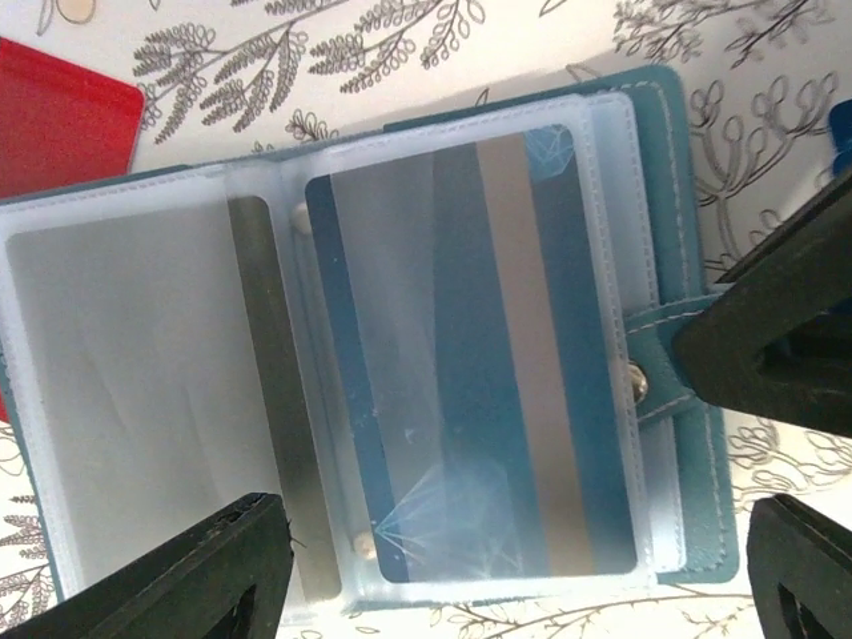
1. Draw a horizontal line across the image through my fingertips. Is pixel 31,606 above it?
No.
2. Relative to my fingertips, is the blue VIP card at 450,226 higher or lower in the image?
In the image, the blue VIP card at 450,226 appears higher than the fingertips.
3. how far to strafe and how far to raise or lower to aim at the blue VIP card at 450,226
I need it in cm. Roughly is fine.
1 centimeter left and 4 centimeters up, roughly.
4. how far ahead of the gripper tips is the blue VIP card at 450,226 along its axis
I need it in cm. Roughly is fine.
It's 3 centimeters.
